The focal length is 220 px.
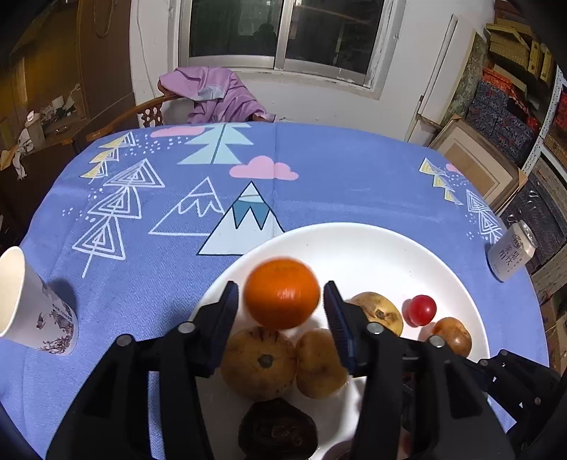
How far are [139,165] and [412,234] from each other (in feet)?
1.26

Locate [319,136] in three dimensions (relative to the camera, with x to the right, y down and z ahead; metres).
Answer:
(0.068, -0.169, 0.348)

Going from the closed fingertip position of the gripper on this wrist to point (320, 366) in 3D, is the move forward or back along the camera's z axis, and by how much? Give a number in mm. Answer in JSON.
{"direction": "back", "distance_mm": 33}

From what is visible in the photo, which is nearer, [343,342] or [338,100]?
[343,342]

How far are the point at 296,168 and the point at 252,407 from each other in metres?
0.27

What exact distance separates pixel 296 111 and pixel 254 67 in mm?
362

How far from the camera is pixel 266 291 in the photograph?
4.36 inches

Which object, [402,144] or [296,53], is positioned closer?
[402,144]

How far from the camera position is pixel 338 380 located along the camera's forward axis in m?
0.10

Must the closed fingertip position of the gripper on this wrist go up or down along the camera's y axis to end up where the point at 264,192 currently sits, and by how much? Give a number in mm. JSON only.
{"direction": "up", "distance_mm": 83}

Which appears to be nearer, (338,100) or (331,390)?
(331,390)

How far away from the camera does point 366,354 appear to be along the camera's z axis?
0.07 m

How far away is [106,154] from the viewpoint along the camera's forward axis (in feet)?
0.87

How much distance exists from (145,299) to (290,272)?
127 mm

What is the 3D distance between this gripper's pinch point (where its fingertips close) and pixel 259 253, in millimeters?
32

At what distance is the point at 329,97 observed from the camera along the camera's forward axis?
101.1 centimetres

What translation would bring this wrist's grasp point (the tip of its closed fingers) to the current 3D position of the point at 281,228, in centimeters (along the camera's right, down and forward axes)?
(0.2, -4.0, 8.7)

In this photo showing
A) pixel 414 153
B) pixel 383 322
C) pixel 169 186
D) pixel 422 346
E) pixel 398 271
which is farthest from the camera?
pixel 414 153

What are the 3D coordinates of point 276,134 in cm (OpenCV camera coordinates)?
(-0.6, -16.1, 33.0)

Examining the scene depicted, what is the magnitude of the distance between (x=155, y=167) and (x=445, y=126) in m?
1.54

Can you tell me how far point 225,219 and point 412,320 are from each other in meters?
0.20

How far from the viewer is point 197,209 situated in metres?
0.22

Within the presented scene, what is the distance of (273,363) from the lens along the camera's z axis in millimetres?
102

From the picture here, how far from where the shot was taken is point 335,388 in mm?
95

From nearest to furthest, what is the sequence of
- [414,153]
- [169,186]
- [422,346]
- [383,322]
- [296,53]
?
[422,346] → [383,322] → [169,186] → [414,153] → [296,53]

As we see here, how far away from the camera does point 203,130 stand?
12.56 inches

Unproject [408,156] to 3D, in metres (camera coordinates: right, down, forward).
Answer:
(0.267, -0.160, 0.375)
